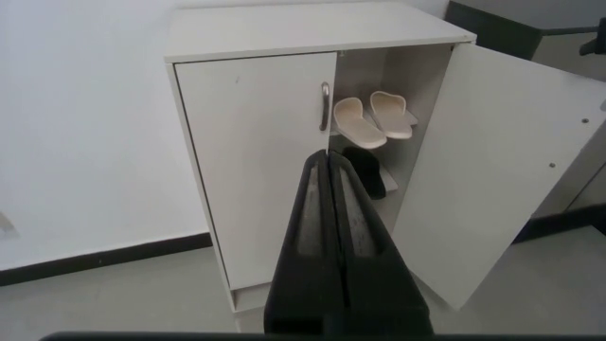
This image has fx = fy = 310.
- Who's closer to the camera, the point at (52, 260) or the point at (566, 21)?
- the point at (566, 21)
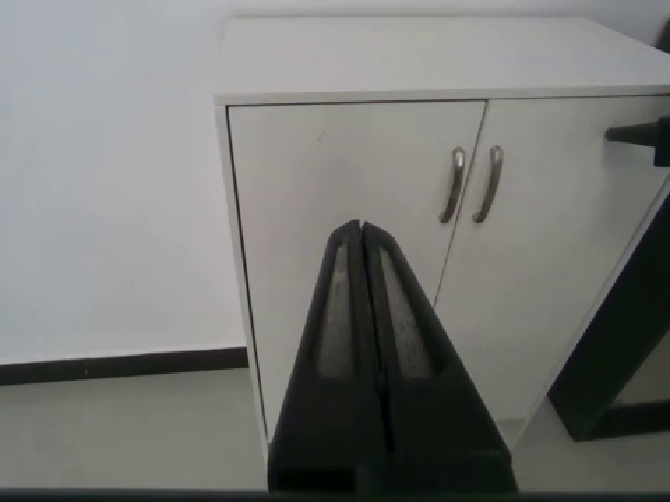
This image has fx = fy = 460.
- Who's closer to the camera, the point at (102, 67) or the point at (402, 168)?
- the point at (402, 168)
